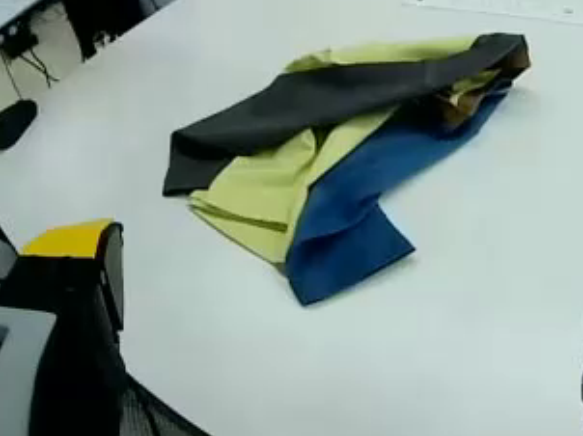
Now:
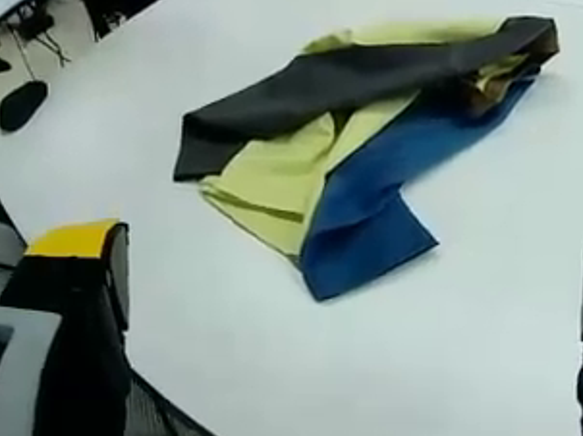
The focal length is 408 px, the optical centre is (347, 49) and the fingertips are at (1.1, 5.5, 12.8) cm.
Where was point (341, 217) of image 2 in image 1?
[323, 227]
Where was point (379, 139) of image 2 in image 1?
[358, 153]
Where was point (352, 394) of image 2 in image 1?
[338, 393]
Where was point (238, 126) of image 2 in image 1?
[223, 143]
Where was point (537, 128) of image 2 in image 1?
[511, 139]
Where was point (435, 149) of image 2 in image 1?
[412, 161]
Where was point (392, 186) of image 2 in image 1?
[371, 196]
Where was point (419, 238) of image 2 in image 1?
[397, 245]
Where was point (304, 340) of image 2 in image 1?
[291, 344]
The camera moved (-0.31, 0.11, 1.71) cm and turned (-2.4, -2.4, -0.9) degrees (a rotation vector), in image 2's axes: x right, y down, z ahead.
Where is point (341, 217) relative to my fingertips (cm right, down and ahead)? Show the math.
Match in image 1: (323, 227)
Lens distortion: too large to triangulate
Depth by eye ≈ 26.2 cm
Right of the camera ≈ -0.4 cm
Down from the camera ≈ 11.5 cm
From the fingertips = (right, down, depth) - fingertips = (-0.4, 11.5, 26.2) - (1.1, 5.5, 12.8) = (-1.5, 6.0, 13.4) cm
Would the fingertips close on that exact spot? no
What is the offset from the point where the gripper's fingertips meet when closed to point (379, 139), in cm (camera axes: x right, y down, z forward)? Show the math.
Match in image 1: (358, 153)
Lens distortion: small
With the camera's turn undone = (358, 153) rotated by (2.4, 2.4, 0.9) degrees = (373, 135)
Shift in x = 373 - 379 = -6 px, too small to triangulate
Depth by eye ≈ 32.0 cm
Right of the camera = (x - centre x) × depth / focal length = (379 - 347) × 32.0 / 408 = 2.5 cm
Down from the camera = (y - centre y) × depth / focal length = (139 - 49) × 32.0 / 408 = 7.1 cm
From the fingertips = (right, down, depth) - fingertips = (2.5, 7.1, 32.0) - (1.1, 5.5, 12.8) = (1.4, 1.6, 19.2) cm
Would the fingertips close on that exact spot? no
